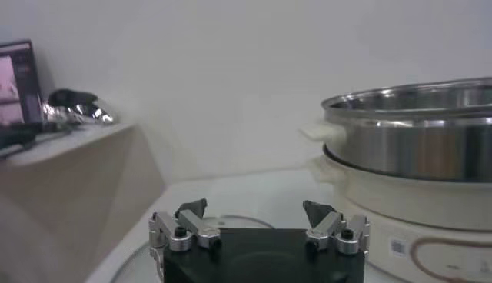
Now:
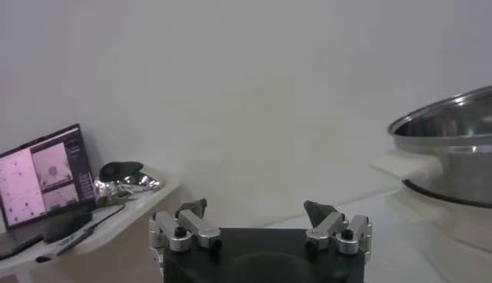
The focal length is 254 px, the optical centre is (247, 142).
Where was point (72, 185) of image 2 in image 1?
[18, 105]
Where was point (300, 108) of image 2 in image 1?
[263, 73]
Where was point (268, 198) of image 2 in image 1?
[217, 153]
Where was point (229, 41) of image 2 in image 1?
out of view
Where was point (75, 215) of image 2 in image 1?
[16, 133]
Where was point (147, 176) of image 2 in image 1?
[100, 109]
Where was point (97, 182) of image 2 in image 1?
[45, 106]
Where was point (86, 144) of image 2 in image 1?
[37, 64]
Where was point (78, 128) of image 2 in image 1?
[30, 46]
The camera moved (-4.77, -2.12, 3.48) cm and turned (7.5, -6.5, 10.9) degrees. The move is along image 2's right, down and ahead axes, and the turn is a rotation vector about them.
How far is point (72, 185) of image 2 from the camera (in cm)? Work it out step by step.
Match in image 1: (18, 105)
Lens distortion: small
With the camera's turn undone = (18, 105) rotated by (-7.5, 6.5, -10.9) degrees = (66, 178)
Disparity in y = 178 − 185 = -7 px, too small to triangulate
Estimated depth ≈ 79.0 cm
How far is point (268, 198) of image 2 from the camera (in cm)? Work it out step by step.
Match in image 1: (217, 153)
Lens distortion: small
With the camera's turn undone = (217, 153) rotated by (-7.5, 6.5, -10.9) degrees = (251, 189)
Disparity in x = 251 − 268 = -17 px
Pixels from centre = 251 − 247 = 4 px
Depth = (focal length × move right − pixels from centre × move ahead) / disparity = (254 × (-4.77) − 4 × 3.48) / (-17) = (-1211.58 − 13.92) / (-17) = -1225.5 / (-17) = 72.1 cm
